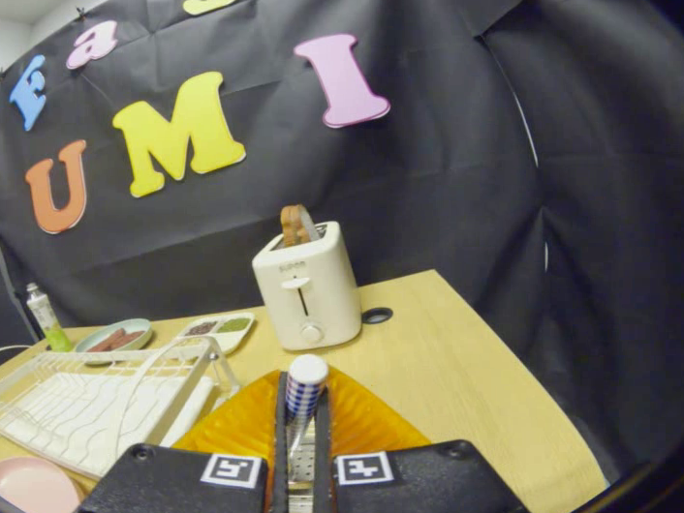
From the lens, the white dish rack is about 12.3 in away.
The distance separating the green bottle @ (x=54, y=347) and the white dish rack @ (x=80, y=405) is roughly 15.0 in.
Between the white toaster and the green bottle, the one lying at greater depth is the green bottle.
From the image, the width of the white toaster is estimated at 5.0 in.
